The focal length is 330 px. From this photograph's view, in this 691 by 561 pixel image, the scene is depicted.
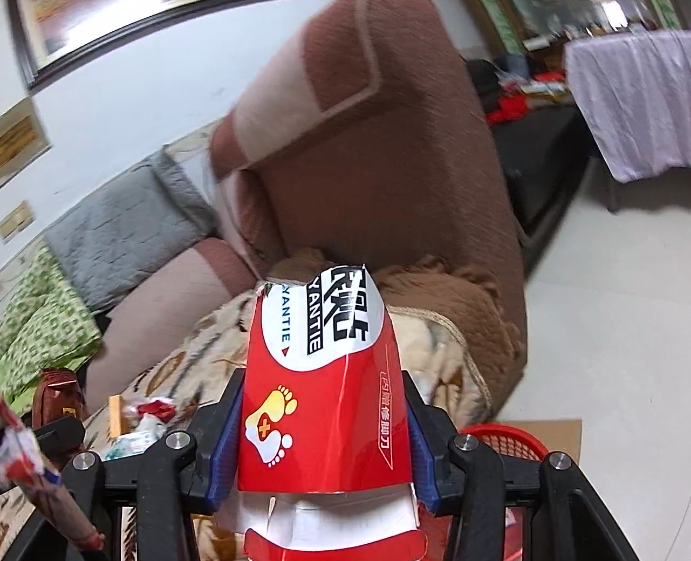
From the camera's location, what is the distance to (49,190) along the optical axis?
83.8cm

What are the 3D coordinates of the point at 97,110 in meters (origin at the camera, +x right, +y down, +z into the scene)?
(-0.956, -0.688, 0.902)

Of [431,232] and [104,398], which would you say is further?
[104,398]

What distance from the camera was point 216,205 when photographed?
1.067 m

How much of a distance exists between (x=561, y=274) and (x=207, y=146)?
1.454m

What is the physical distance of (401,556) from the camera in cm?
7.0

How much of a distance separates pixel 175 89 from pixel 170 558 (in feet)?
4.928

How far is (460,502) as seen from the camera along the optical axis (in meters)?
0.061

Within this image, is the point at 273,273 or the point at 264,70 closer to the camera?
the point at 264,70

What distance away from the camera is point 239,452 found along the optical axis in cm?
8.2

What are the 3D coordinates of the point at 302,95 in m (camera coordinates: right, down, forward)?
(-0.073, -0.343, 0.540)

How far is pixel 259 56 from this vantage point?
1267mm

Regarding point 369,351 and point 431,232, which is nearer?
point 369,351

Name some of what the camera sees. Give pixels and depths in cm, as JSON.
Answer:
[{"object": "red basket", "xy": [509, 444], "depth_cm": 37.3}]

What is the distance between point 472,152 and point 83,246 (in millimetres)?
1127

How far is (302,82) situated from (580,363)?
36.53 inches

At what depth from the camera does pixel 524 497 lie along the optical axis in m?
0.062

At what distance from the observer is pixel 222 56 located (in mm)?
1168
